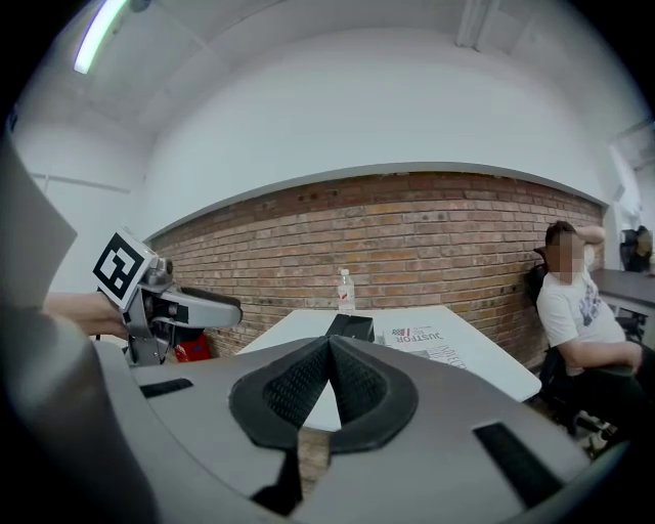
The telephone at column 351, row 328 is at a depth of 42.1 cm.
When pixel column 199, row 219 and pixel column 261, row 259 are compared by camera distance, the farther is pixel column 199, row 219.
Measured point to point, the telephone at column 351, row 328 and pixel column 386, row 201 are 63.2 cm apart.
